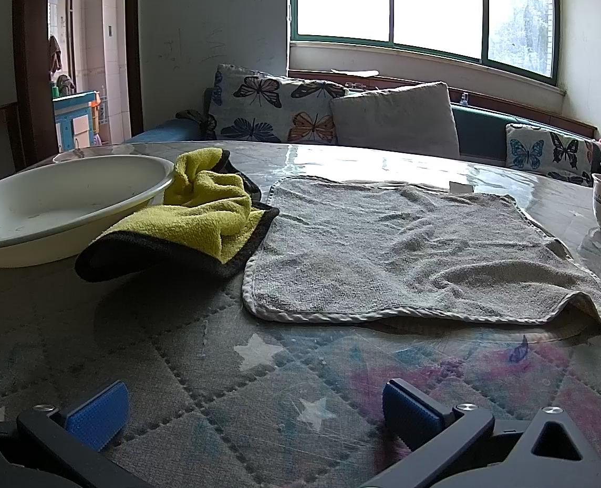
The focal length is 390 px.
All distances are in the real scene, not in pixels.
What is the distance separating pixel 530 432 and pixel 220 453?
106mm

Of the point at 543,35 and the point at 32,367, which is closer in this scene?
the point at 32,367

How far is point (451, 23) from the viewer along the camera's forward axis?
2357 mm

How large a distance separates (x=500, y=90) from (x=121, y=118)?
3.611 meters

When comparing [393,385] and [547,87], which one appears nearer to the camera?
[393,385]

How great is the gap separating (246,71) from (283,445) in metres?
1.801

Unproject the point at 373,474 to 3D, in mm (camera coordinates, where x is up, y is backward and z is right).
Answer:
(-81, -122, 28)

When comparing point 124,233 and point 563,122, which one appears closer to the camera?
point 124,233

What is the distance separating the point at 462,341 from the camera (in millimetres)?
194

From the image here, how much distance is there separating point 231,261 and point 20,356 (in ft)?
0.459

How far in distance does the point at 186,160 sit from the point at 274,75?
1753 millimetres

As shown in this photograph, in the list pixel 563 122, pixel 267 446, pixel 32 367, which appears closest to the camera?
pixel 267 446

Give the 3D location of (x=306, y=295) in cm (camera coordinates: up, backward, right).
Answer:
(-2.9, -22.2, 0.3)

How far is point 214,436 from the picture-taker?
0.442 ft

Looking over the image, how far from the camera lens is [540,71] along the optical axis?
2.414 m

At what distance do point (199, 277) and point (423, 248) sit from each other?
0.174 meters

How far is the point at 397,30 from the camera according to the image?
7.915ft

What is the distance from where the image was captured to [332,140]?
1.779 m

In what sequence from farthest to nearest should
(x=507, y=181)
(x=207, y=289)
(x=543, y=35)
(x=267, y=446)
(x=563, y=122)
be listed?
(x=543, y=35) > (x=563, y=122) > (x=507, y=181) > (x=207, y=289) > (x=267, y=446)

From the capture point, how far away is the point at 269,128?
5.632ft

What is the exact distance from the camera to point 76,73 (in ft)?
10.972

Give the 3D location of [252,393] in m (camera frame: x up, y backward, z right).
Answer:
(-0.063, -0.156, -0.020)

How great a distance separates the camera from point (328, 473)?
0.122m
